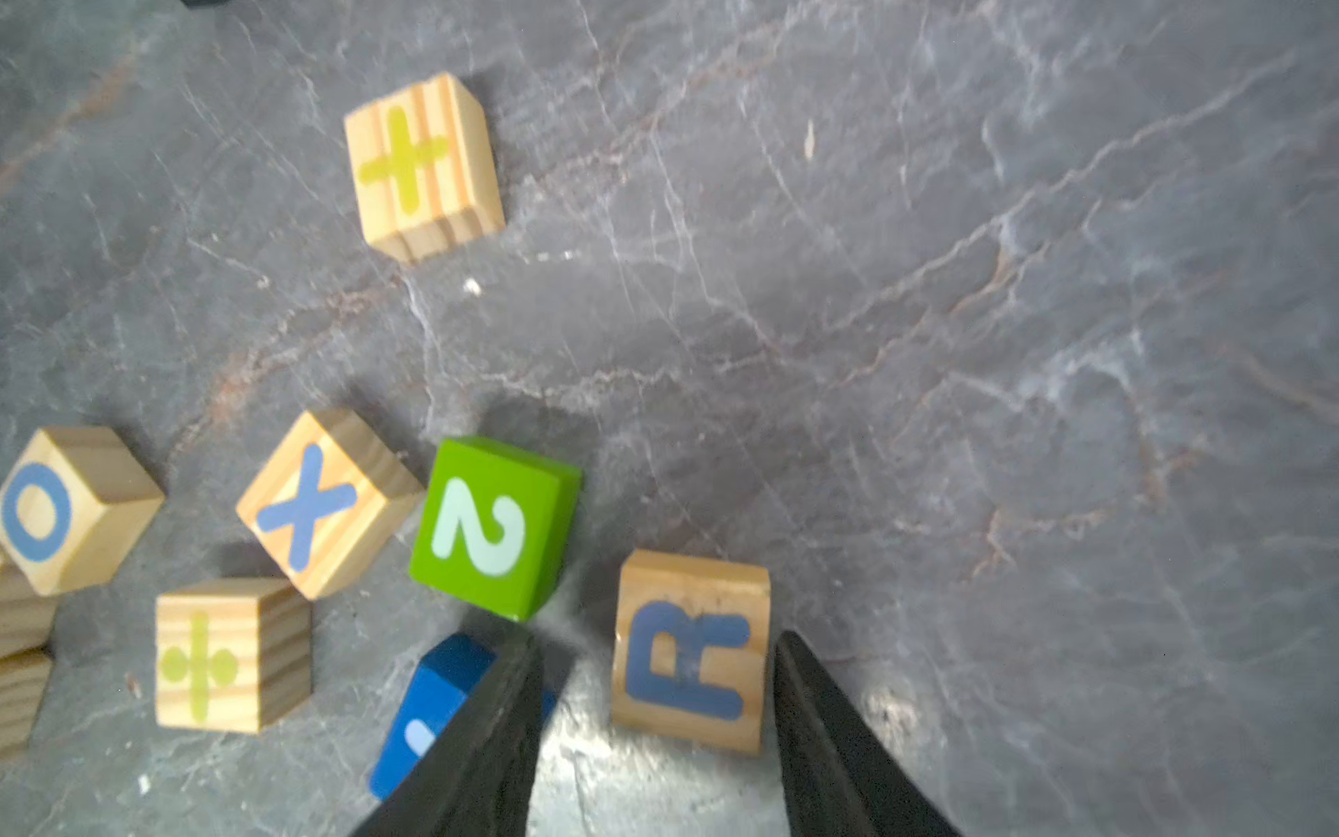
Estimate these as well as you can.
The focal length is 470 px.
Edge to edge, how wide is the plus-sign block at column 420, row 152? Close to 32 millimeters.
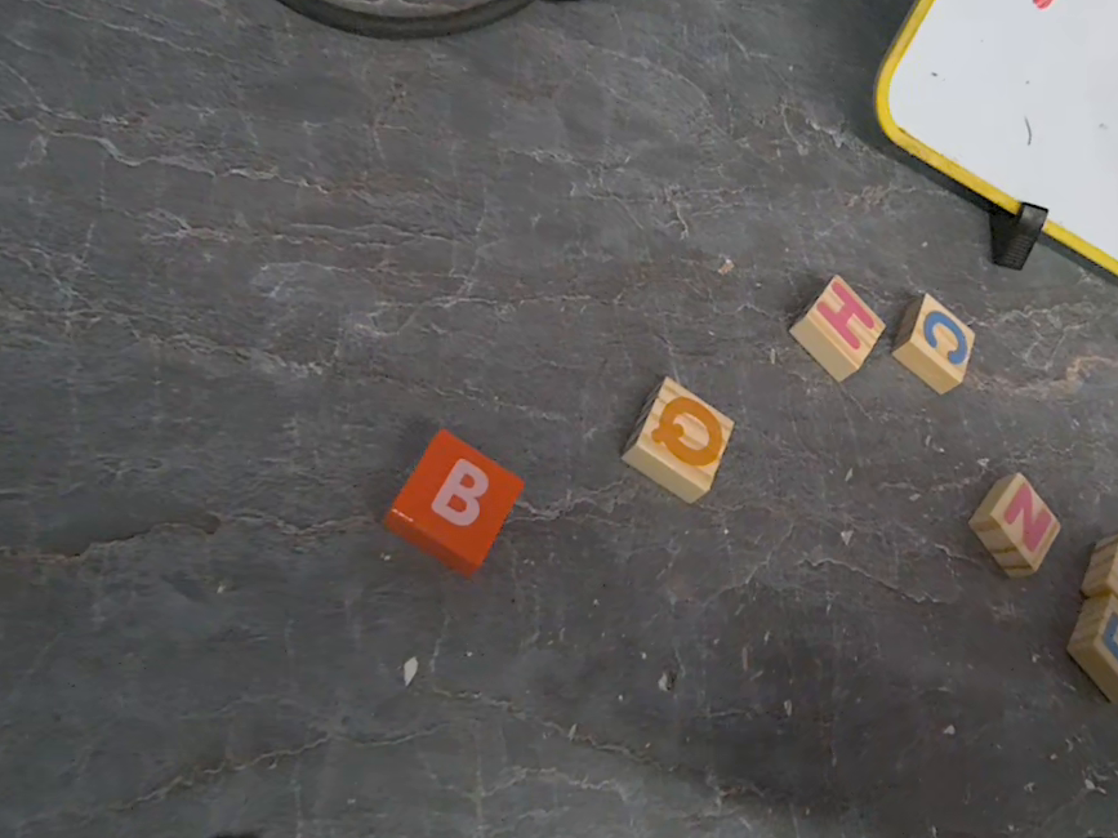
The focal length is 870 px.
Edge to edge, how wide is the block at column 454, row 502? Close to 29 millimeters.
